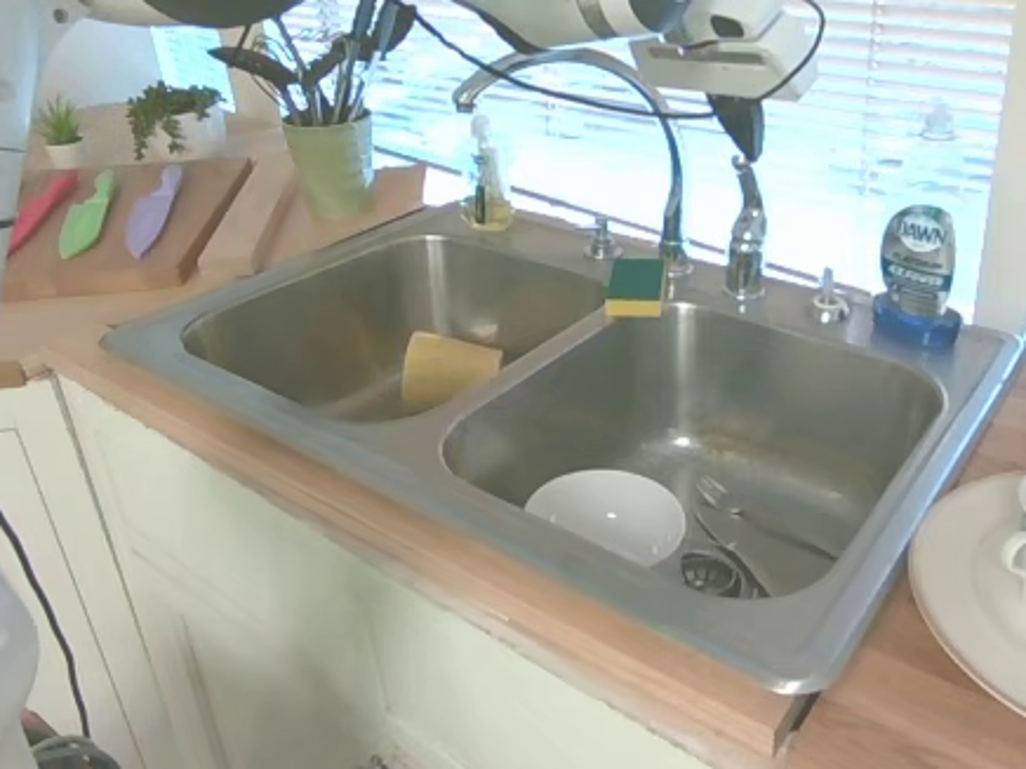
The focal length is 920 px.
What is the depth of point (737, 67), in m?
0.848
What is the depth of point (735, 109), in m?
0.911
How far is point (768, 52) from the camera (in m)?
0.798
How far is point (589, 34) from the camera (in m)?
0.741
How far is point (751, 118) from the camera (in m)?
0.917
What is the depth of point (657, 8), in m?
0.709
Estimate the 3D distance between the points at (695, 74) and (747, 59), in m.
0.072
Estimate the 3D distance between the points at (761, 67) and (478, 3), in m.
0.258
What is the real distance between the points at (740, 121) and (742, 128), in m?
0.009
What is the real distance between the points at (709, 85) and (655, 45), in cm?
6.7
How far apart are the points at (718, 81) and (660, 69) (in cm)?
7.4
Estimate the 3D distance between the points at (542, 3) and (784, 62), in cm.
21.6
